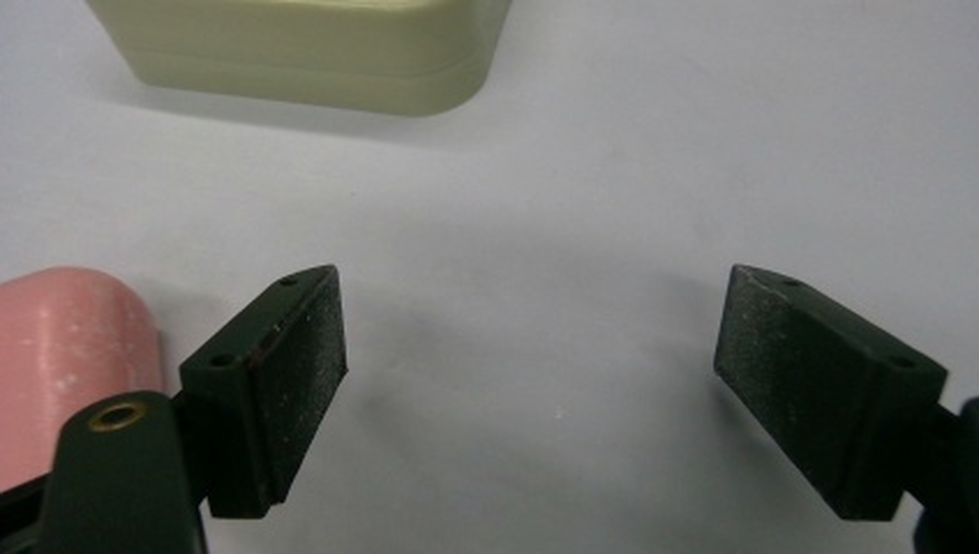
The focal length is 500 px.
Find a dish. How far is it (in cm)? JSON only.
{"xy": [312, 45], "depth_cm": 13.4}
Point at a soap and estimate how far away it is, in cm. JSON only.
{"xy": [63, 347], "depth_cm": 9.0}
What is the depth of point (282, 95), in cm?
15.2
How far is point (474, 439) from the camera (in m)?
0.10
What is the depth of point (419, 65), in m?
0.13
